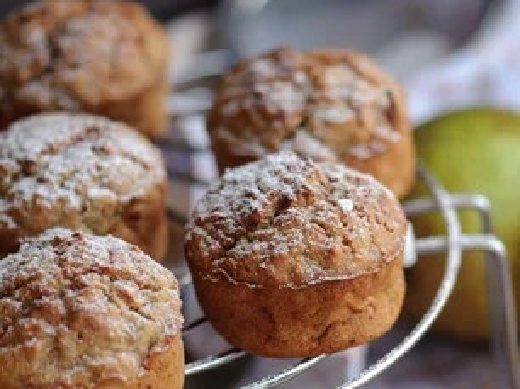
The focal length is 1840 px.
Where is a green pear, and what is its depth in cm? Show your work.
Position in the image: (514, 216)
Edges: (486, 338), (491, 111)
Apparent size = √((491 − 486)² + (338 − 111)²) = 227 px
Physical size ≈ 8.2 cm
Distance from the camera = focal length × physical size / apparent size = 1840 × 8.2 / 227 = 66.5 cm
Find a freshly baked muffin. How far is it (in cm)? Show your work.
Position in the image: (298, 257)
Edges: (186, 240), (401, 272)
Apparent size = √((401 − 186)² + (272 − 240)²) = 217 px
Physical size ≈ 6.3 cm
Distance from the camera = focal length × physical size / apparent size = 1840 × 6.3 / 217 = 53.4 cm
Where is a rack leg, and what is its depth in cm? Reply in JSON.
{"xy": [500, 315], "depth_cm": 61.5}
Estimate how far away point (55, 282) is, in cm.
50.2
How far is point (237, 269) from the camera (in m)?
0.521
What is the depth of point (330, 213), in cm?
52.7
